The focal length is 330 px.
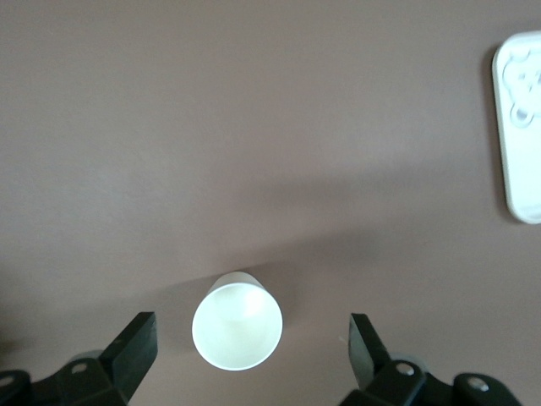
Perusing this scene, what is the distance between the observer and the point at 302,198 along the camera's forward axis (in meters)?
0.366

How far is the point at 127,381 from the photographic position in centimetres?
12.2

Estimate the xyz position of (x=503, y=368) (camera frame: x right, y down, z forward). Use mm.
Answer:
(291, 204, 411)

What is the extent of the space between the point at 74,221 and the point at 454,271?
0.433 m

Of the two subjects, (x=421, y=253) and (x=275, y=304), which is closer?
(x=275, y=304)

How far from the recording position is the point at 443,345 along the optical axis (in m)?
0.398

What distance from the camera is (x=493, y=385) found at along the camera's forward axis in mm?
93

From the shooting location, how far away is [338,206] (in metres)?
0.372

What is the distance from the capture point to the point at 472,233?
0.397m

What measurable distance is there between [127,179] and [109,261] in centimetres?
8.8

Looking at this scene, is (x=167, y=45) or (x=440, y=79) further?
(x=440, y=79)

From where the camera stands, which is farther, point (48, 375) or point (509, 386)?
point (509, 386)

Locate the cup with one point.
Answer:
[237,332]

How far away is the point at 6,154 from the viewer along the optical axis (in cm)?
32.3

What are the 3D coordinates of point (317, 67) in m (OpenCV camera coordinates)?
(0.049, -0.154, 0.361)

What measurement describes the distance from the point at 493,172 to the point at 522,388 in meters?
0.279

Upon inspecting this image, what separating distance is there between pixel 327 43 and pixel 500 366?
448mm

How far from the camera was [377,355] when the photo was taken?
0.115 meters
